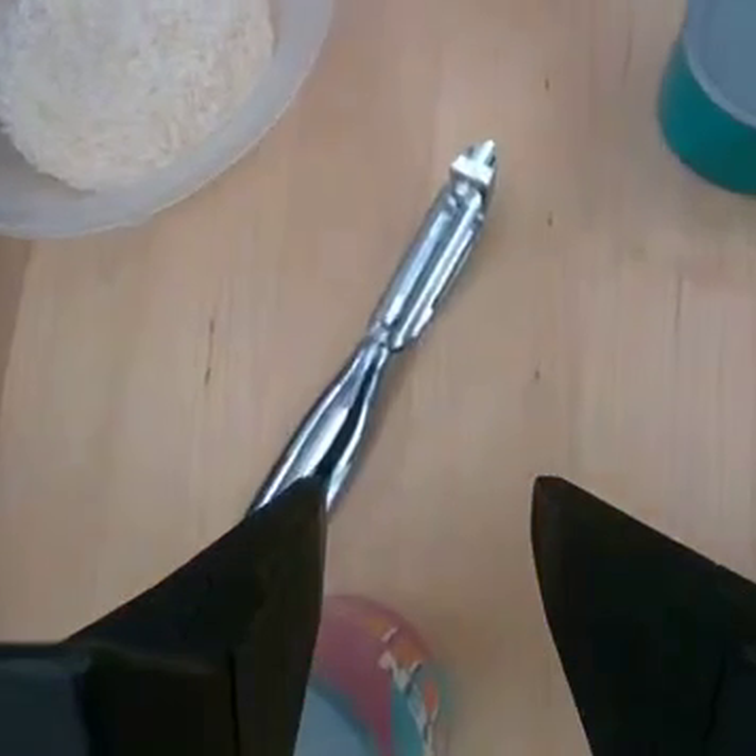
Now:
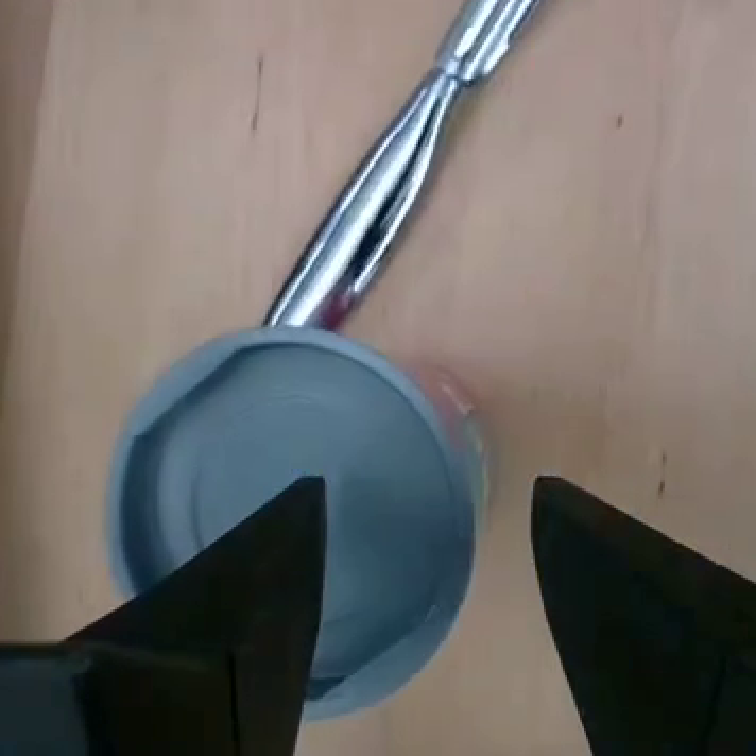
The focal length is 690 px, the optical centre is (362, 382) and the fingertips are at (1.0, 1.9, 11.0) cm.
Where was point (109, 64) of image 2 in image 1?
[73, 329]
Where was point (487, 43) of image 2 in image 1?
[413, 312]
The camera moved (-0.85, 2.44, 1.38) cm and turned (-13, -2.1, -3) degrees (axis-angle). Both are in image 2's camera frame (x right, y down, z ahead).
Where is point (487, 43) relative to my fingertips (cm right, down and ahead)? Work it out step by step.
Same point in image 1: (413, 312)
Lens distortion: small
Corrected for the turn = (413, 312) rotated by (13, 2.1, 3) degrees = (450, 150)
Shift in y = 150 - 43 = 107 px
Pixels from centre = 150 - 382 = -232 px
Depth = (focal length × move down - pixels from centre × move ahead) / shift = (690 × 2.44 - (-232) × 1.38) / 107 = (1683.6 - (-320.16)) / 107 = 2003.76 / 107 = 18.7 cm
Right of the camera = (x - centre x) × depth / focal length = (487 - 362) × 18.7 / 690 = 3.4 cm
Down from the camera = (y - centre y) × depth / focal length = (43 - 382) × 18.7 / 690 = -9.2 cm
Offset = (right, down, depth) - fingertips = (3.4, -9.2, 18.7) - (1.0, 1.9, 11.0) = (2.4, -11.1, 7.7) cm
Is that point where the fingertips would close? no
